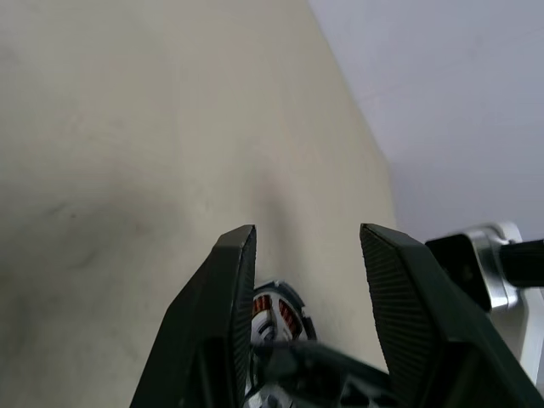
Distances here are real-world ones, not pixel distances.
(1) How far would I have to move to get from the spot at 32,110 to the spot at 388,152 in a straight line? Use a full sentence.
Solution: The Euclidean distance from the spot at 32,110 to the spot at 388,152 measures 816 mm.
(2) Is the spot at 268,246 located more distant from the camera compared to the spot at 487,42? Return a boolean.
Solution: False
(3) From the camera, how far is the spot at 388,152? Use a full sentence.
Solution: The z-distance from the camera to the spot at 388,152 is 835 mm.
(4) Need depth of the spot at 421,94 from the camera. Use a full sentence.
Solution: In camera coordinates, the spot at 421,94 has a depth of 705 mm.
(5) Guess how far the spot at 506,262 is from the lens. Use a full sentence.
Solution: Measured from the camera, the spot at 506,262 is 161 mm away.
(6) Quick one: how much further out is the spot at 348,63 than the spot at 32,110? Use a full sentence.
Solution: The difference in camera distance, the spot at 348,63 minus the spot at 32,110, is 540 mm.
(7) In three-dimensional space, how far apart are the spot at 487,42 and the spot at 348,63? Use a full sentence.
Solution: The straight-line distance between the spot at 487,42 and the spot at 348,63 is 249 mm.
